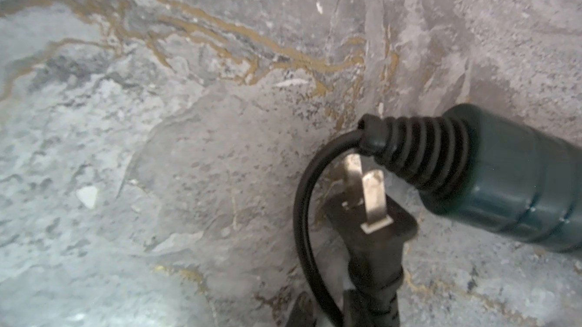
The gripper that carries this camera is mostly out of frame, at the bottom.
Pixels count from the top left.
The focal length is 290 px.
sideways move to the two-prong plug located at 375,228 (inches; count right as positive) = 0.5
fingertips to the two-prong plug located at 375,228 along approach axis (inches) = 0.3
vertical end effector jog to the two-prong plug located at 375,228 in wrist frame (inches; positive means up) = 1.0
